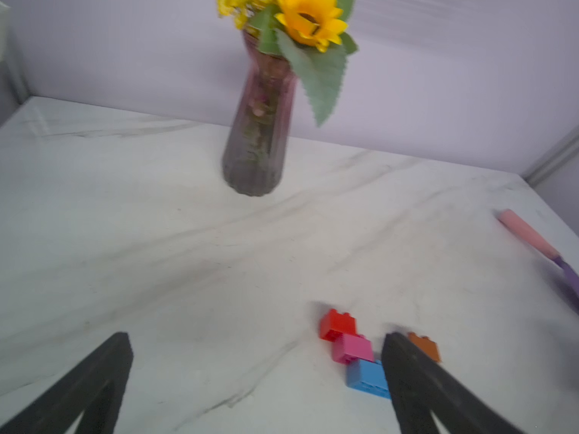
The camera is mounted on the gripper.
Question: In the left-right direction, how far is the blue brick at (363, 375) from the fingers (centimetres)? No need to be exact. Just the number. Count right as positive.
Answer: 11

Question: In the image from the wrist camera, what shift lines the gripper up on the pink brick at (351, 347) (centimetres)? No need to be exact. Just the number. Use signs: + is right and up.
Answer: 10, -17

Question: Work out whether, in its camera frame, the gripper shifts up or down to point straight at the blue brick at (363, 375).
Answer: down

